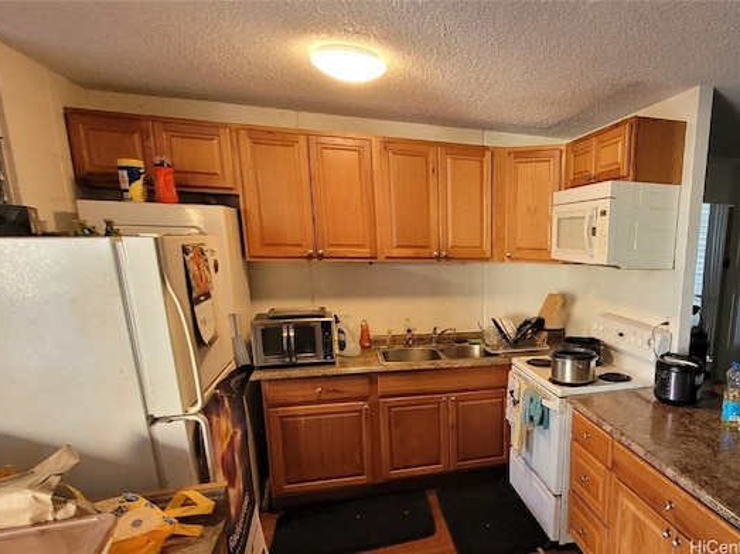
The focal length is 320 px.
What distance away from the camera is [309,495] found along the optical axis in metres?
2.00

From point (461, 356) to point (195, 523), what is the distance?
2005 mm

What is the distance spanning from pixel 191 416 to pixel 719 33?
224 centimetres

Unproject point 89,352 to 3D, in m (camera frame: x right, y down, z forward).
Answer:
(-0.82, 0.22, 0.86)

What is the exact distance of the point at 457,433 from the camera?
216cm

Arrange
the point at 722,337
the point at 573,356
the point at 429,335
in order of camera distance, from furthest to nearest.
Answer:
the point at 722,337
the point at 429,335
the point at 573,356

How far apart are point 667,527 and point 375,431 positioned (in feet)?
4.30

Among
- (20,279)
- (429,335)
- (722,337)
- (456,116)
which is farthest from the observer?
(722,337)

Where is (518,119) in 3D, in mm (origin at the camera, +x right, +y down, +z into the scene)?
(955, -1034, 2191)

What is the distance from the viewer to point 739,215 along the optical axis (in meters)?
3.15

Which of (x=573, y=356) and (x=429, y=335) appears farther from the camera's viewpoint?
(x=429, y=335)

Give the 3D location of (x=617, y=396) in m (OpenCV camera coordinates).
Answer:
(1.24, 0.60, 1.74)

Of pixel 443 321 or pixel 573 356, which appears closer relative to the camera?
pixel 573 356

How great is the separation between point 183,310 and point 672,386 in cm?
212

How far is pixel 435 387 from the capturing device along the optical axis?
6.87ft

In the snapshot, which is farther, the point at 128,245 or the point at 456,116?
the point at 456,116

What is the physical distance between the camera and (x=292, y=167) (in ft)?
6.36

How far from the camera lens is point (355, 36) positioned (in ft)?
4.11

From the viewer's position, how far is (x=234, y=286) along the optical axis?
1.78m

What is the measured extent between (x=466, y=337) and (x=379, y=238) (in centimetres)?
113

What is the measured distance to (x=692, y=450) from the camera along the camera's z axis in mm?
1280

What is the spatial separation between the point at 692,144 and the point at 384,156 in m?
1.55

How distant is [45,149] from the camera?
1.43 meters
